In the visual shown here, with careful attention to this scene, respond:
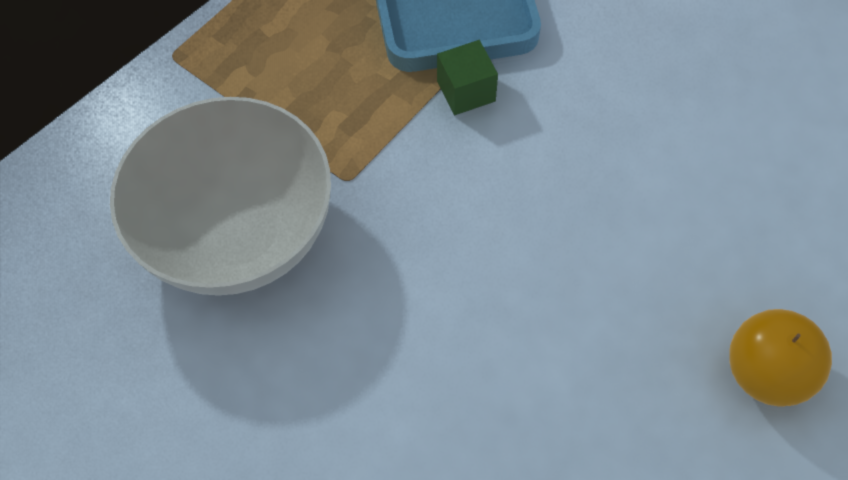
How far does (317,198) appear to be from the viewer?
0.76 m

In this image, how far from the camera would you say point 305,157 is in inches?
30.18

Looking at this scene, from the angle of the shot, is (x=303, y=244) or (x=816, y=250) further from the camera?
(x=816, y=250)

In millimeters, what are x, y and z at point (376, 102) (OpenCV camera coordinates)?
(-40, -116, 836)

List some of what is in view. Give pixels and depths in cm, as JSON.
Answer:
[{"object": "bowl", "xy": [221, 195], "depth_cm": 79.3}]

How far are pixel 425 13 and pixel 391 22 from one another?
3.1 cm

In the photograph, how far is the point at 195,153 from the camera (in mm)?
784

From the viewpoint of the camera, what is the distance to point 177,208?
0.78 metres

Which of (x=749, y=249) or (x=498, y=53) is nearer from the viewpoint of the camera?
(x=749, y=249)

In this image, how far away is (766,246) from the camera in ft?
2.53

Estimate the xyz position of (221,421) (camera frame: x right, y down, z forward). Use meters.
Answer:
(-0.145, 0.130, 0.711)

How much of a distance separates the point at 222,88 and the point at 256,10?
0.288ft

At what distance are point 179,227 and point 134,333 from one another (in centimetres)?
9.0

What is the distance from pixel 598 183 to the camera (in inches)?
31.44

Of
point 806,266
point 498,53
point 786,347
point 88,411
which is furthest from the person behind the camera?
point 498,53

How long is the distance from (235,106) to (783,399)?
1.483 ft

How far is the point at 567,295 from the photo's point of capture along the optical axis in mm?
753

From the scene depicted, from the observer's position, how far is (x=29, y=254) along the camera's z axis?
2.544ft
